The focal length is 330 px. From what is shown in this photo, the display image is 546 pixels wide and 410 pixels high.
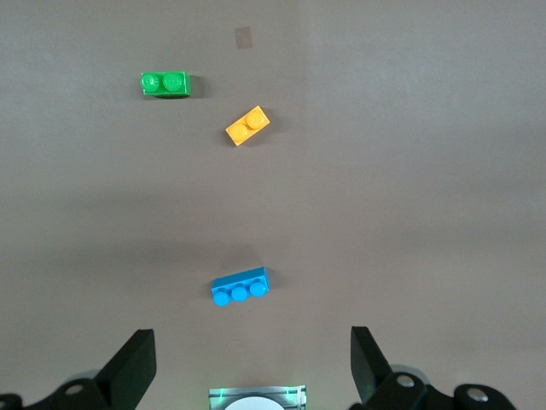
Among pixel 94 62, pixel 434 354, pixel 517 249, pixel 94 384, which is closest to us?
pixel 94 384

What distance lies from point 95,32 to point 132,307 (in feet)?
1.517

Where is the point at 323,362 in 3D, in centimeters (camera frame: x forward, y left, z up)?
(65.7, -9.6, -30.7)

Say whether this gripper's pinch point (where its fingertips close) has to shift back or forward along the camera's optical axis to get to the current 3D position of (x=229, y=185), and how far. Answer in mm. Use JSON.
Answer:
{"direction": "forward", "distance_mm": 395}

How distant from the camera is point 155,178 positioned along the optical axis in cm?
55.0

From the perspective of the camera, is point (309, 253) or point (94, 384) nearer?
point (94, 384)

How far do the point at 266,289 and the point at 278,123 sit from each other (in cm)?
27.7

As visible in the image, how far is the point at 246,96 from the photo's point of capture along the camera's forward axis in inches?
20.68

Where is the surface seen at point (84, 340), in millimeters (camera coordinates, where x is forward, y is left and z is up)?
(618, 361, -248)

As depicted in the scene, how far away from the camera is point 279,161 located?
21.77 inches

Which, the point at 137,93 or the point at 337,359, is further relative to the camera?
the point at 337,359

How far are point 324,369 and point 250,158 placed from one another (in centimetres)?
44.4

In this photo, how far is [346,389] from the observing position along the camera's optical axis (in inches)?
26.64

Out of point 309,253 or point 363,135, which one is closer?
point 363,135

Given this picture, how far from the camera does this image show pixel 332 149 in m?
0.552

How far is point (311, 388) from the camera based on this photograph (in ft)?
2.204

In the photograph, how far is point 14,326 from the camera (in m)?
0.603

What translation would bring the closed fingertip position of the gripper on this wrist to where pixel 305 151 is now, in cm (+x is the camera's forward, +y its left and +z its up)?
(38.7, -6.1, 15.7)

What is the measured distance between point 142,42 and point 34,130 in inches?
8.81

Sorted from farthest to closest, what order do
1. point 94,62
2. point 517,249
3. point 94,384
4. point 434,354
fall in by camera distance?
point 434,354, point 517,249, point 94,62, point 94,384

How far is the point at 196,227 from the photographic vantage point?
0.575 meters

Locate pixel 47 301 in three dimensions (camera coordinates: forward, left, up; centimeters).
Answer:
(59.5, 41.4, -16.9)

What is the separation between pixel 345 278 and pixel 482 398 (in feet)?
1.741

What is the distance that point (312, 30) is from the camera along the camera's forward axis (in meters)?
0.505

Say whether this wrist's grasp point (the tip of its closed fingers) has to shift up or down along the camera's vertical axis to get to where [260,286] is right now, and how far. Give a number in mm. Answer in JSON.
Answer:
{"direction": "down", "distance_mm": 67}

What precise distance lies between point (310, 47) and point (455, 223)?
0.397 meters

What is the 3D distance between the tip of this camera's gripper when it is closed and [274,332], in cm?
50.2
